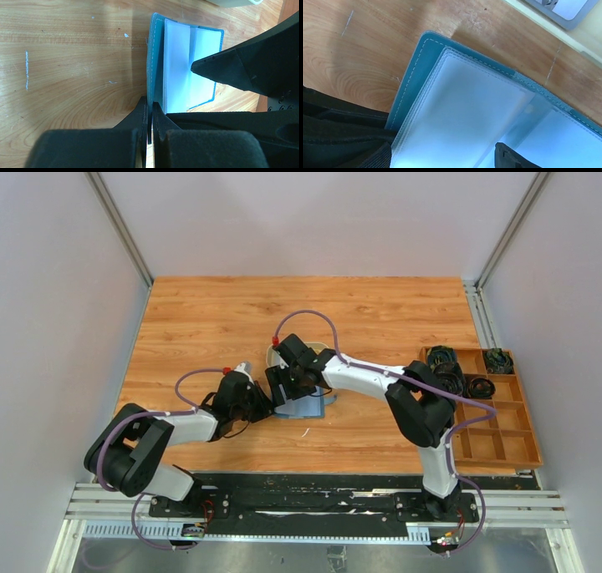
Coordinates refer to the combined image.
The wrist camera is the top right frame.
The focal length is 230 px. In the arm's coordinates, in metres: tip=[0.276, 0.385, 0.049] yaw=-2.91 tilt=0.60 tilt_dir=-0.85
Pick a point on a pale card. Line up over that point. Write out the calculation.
Pale card: pixel (564, 1)
Going straight down, the gripper lands at: (442, 148)
Offset right in the picture ~ 0.061 m
Offset up in the picture ~ 0.085 m
Picture right, in the arm's axes = (cos(yaw), sin(yaw)) = (cos(-2.91), sin(-2.91)) = (-0.973, -0.230)
Picture up, in the arm's axes = (-sin(yaw), cos(yaw)) = (0.230, -0.973)
Move = offset right * picture right + offset up * picture up = 0.061 * (-0.973, -0.230) + 0.085 * (0.230, -0.973) = (-0.040, -0.097) m
Goal = tip + move = (0.276, 0.385) + (-0.040, -0.097) = (0.236, 0.288) m
Distance to move = sqrt((-0.040)**2 + (-0.097)**2) = 0.105 m
Lined up to begin with (within 0.02 m)? 0.105 >= 0.02, so no
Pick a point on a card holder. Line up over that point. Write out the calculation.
Card holder: pixel (415, 76)
Going straight down, the gripper lands at: (442, 148)
Offset right in the picture ~ -0.013 m
Offset up in the picture ~ 0.047 m
Picture right, in the arm's axes = (cos(yaw), sin(yaw)) = (cos(-2.91), sin(-2.91)) = (-0.973, -0.230)
Picture up, in the arm's axes = (-sin(yaw), cos(yaw)) = (0.230, -0.973)
Move = offset right * picture right + offset up * picture up = -0.013 * (-0.973, -0.230) + 0.047 * (0.230, -0.973) = (0.023, -0.043) m
Goal = tip + move = (0.276, 0.385) + (0.023, -0.043) = (0.299, 0.342) m
Distance to move = sqrt(0.023**2 + (-0.043)**2) = 0.049 m
Lined up to begin with (within 0.02 m)? 0.049 >= 0.02, so no
